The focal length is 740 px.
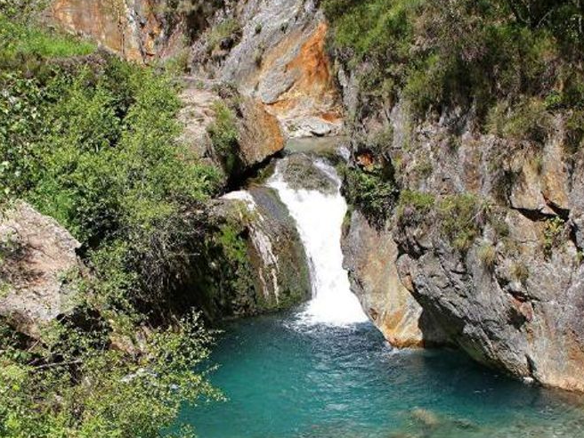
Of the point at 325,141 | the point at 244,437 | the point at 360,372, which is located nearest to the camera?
the point at 244,437

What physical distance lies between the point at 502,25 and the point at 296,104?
58.3 feet

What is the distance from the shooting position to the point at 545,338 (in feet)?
45.1

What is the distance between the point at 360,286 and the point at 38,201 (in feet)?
25.4

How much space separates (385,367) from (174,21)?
94.0ft

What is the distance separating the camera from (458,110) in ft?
50.9

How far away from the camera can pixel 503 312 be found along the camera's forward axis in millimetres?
14220

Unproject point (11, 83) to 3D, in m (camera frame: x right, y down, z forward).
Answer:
(-3.38, -1.63, 9.17)

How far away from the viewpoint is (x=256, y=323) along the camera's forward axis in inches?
799

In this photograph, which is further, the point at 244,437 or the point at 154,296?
the point at 154,296

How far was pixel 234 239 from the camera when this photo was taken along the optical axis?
71.6 ft

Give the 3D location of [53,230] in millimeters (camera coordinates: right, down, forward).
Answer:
(-4514, 217, 14334)

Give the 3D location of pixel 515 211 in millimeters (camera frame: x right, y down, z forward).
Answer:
(4379, -150, 14175)

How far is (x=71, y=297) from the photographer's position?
12572 mm

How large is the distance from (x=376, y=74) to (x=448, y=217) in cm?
428

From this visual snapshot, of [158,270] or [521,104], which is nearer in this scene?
[521,104]

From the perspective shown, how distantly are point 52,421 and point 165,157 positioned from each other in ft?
35.7

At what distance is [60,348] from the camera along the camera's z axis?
11.7m

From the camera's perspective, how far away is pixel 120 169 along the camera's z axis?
17.8 m

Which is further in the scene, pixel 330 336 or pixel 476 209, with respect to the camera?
pixel 330 336

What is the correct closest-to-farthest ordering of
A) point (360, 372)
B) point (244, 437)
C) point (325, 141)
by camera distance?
point (244, 437) → point (360, 372) → point (325, 141)

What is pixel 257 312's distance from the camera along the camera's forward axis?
21.2m

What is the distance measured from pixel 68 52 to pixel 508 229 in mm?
15896
